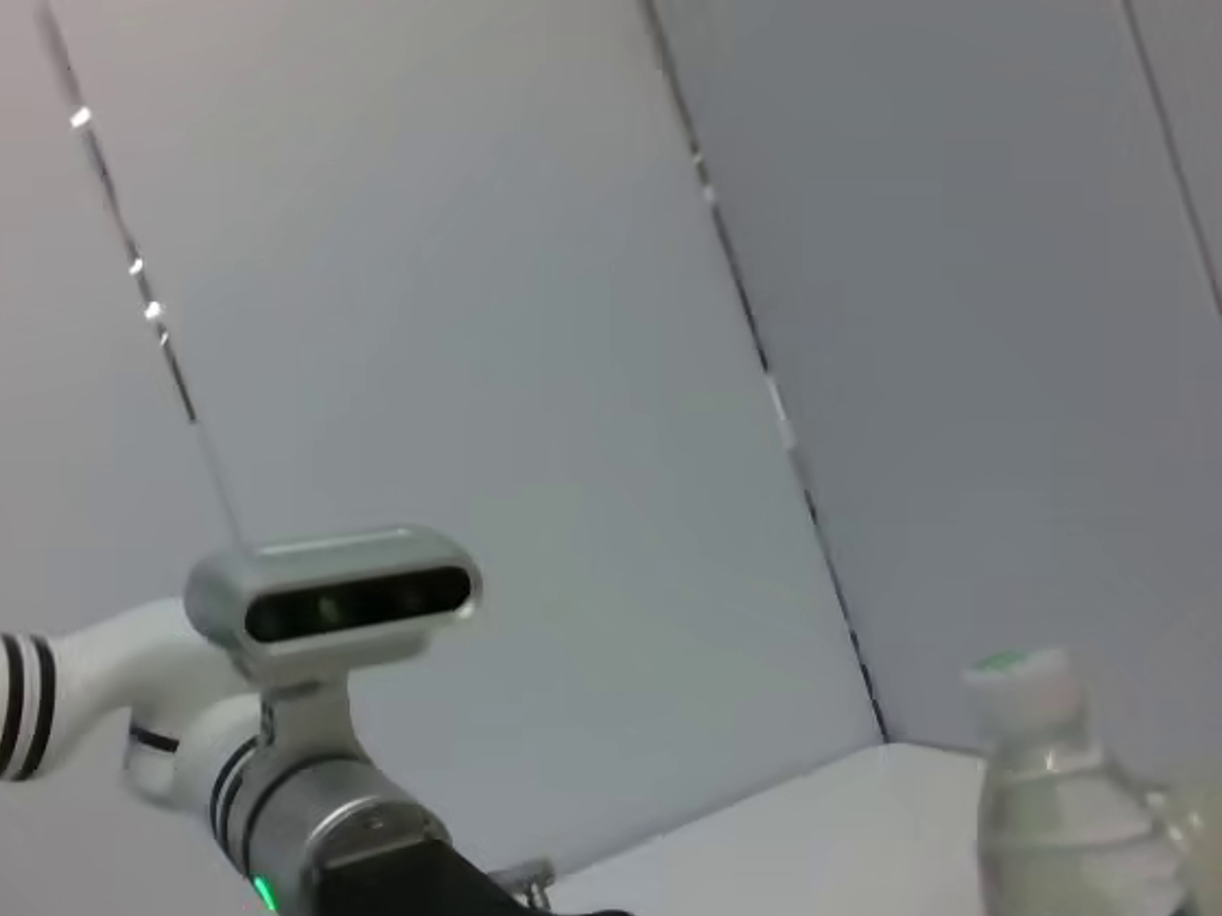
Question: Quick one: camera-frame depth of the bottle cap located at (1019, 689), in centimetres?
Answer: 39.1

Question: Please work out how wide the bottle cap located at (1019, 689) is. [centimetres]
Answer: 2.9

